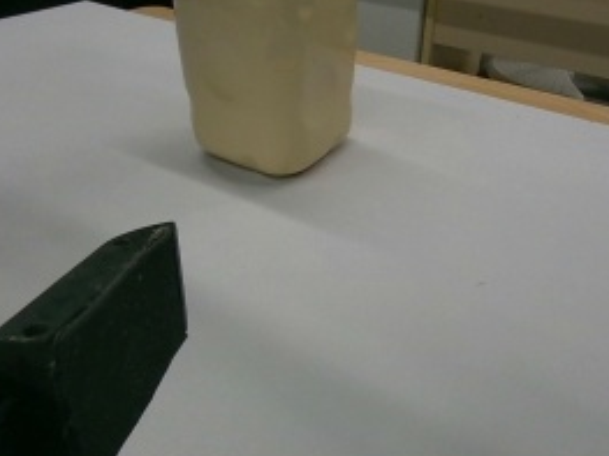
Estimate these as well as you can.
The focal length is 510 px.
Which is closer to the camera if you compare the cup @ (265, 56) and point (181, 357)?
I'd say point (181, 357).
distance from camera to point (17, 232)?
0.27m from the camera.
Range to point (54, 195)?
Roughly 0.30m.
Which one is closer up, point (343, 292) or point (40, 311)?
Going with point (40, 311).
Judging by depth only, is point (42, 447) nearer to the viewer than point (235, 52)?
Yes.
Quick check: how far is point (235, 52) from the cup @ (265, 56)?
Looks like 0.02m.
